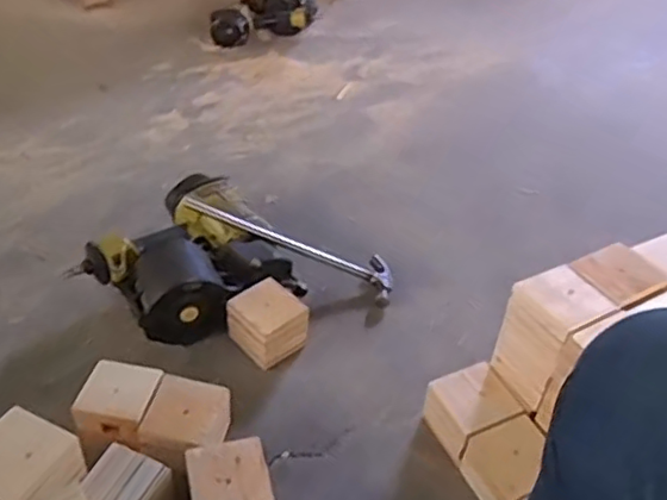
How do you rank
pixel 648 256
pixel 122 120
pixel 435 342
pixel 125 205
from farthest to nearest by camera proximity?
pixel 122 120, pixel 125 205, pixel 435 342, pixel 648 256

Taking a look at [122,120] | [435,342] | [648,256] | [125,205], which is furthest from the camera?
[122,120]

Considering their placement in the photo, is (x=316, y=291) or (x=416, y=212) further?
(x=416, y=212)

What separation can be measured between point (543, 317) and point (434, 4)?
1.542 meters

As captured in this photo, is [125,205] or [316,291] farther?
[125,205]

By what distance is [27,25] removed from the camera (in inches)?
81.82

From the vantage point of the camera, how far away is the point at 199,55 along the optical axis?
1.862m

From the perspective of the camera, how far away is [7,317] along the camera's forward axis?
1.080m

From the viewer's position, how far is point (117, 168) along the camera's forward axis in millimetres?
1444

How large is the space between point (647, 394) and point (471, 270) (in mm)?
785

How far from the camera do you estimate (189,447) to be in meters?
0.868

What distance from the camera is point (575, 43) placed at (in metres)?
2.074

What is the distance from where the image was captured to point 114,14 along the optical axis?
2.110 m

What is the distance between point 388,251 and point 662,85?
1215mm

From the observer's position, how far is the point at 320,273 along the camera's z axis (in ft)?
3.853

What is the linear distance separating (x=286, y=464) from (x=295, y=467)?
0.013 m

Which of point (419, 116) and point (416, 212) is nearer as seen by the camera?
point (416, 212)

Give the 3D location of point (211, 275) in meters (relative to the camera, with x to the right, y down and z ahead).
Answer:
(-0.185, 0.039, 1.054)

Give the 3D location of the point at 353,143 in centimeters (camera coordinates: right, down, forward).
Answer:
(4.4, -24.2, 159.1)

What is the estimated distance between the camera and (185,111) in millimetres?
1665

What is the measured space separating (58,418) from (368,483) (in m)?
0.461

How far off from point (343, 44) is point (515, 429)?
1401 mm

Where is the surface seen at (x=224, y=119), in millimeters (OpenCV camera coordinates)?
(-256, -307, 1633)
